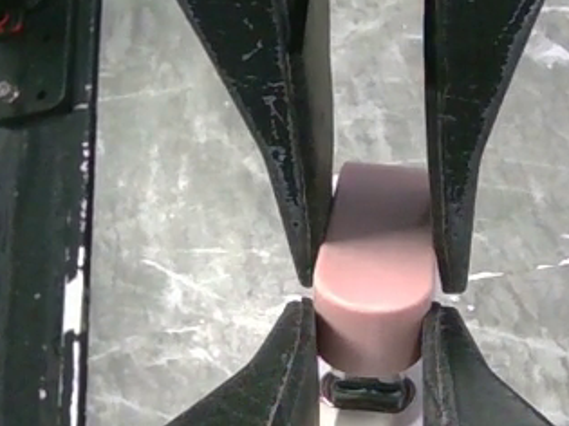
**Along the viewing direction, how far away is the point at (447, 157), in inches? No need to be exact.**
Around 5 in.

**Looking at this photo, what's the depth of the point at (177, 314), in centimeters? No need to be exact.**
Around 42 cm.

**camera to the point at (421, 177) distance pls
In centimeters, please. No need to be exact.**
Around 16 cm.

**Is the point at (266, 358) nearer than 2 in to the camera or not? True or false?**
False.

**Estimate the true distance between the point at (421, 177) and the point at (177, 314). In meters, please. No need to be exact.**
Around 0.27 m.

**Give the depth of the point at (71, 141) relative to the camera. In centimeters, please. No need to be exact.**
Around 48 cm.

